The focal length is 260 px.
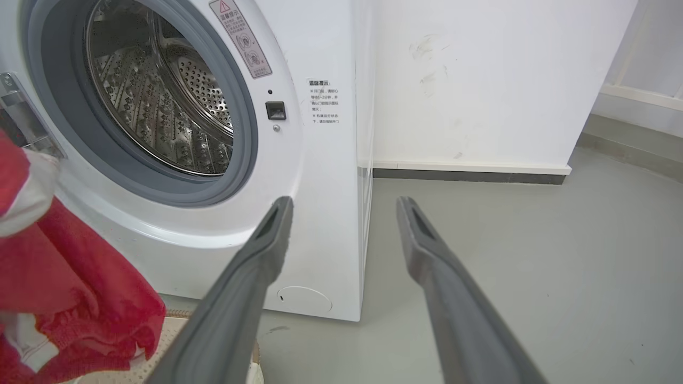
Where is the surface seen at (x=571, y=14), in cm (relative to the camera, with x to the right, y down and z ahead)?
(59.7, -44.9, 63.7)

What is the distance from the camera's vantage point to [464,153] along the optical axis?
2.988ft

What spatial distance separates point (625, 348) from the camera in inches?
19.25

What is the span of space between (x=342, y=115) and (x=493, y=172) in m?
0.825

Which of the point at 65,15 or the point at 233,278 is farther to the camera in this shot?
the point at 65,15

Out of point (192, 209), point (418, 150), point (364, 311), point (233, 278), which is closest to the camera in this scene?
point (233, 278)

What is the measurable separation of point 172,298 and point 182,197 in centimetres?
36.7

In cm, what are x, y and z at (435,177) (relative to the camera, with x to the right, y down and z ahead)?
(35.8, -4.4, 97.9)

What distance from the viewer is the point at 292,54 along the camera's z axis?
10.20 inches

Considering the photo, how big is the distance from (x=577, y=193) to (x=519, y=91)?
16.98 inches

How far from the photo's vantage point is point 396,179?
101.7 centimetres

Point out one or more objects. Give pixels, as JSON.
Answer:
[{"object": "red cloth", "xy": [64, 287]}]

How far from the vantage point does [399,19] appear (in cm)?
72.3

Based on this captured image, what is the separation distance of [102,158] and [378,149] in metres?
0.773

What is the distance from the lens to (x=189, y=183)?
47.5 cm

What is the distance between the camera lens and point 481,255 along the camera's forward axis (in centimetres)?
70.3

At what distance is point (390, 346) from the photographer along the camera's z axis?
53.9 centimetres

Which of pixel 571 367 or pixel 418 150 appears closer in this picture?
pixel 571 367
